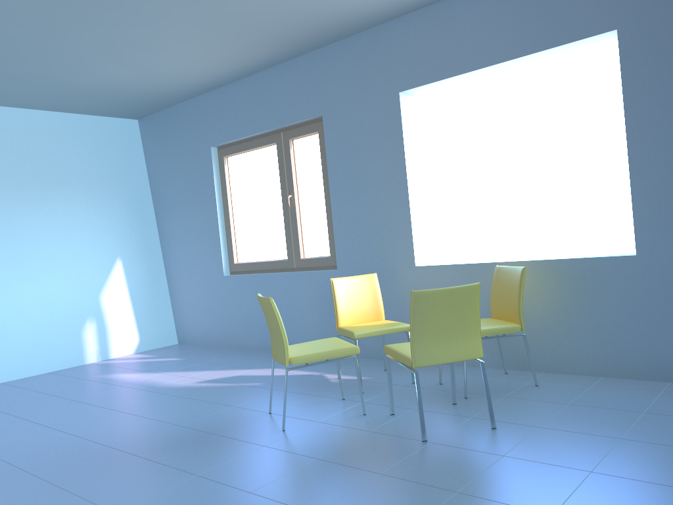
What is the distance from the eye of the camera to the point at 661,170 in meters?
3.16

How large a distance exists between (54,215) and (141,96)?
1.41 meters

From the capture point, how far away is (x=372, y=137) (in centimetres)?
440

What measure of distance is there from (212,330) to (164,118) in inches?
90.2

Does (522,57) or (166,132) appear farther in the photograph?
(166,132)

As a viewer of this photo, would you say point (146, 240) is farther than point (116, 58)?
Yes

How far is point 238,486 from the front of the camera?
238cm

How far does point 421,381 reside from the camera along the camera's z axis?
3.75 metres

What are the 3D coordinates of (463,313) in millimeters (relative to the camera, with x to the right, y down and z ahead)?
(597, 285, 2737)

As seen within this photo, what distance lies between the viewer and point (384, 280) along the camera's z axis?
175 inches

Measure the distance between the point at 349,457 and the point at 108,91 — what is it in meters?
4.18

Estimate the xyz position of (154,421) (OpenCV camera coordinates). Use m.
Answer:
(-1.07, 1.00, 3.43)

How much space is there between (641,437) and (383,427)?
116cm

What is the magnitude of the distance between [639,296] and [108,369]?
170 inches

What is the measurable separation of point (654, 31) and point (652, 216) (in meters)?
0.99

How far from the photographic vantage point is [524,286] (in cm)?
338

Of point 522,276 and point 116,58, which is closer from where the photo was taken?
point 522,276

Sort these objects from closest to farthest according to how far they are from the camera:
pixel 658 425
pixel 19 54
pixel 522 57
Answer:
pixel 658 425 < pixel 522 57 < pixel 19 54

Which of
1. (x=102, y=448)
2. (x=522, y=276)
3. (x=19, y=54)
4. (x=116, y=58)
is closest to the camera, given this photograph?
(x=102, y=448)

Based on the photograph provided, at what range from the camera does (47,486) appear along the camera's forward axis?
2.59 m

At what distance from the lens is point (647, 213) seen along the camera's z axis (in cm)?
322

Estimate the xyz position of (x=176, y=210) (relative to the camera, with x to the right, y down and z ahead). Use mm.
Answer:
(-1689, -447, 6152)

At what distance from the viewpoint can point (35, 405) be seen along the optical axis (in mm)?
4133
